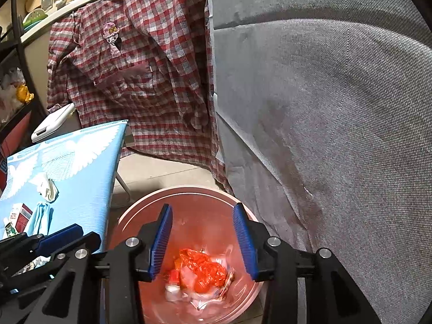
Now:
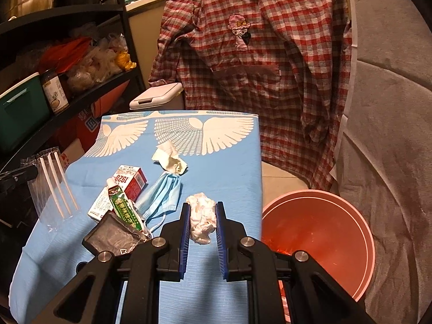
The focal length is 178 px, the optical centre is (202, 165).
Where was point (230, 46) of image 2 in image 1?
[107, 55]
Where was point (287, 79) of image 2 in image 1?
[158, 74]
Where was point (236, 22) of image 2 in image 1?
[108, 29]
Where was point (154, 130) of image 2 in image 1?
[42, 161]
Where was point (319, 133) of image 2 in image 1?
[198, 118]
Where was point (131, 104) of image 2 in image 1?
[32, 137]
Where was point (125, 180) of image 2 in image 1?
[15, 216]
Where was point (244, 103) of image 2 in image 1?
[130, 107]
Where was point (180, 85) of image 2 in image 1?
[72, 105]
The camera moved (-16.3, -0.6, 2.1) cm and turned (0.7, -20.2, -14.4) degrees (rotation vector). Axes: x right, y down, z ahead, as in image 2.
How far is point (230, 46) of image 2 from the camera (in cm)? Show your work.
Same point in image 1: (107, 55)
Lens distortion: too large to triangulate
Depth ≈ 58.2 cm
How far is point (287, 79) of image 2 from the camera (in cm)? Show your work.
Same point in image 1: (158, 74)
Lens distortion: too large to triangulate
Depth ≈ 48.1 cm
